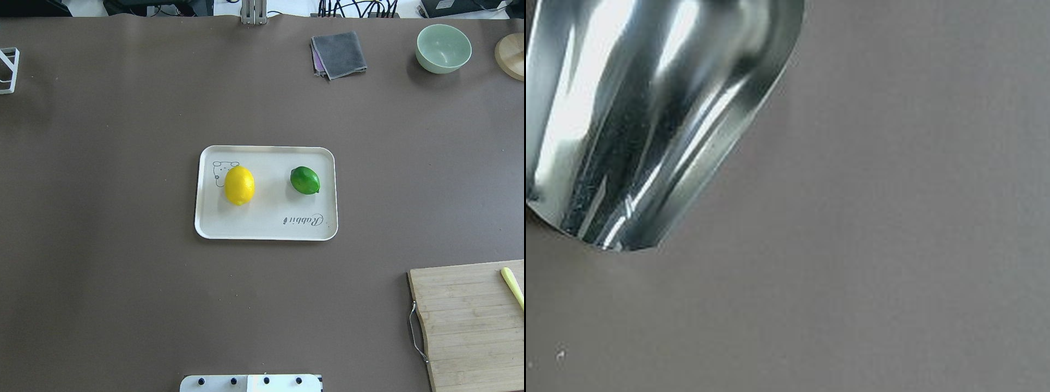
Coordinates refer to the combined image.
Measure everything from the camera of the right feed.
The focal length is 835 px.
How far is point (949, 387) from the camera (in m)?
0.347
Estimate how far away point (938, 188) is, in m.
0.348
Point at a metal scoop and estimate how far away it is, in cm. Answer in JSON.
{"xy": [655, 54], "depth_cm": 32.0}
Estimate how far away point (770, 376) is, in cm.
34.5
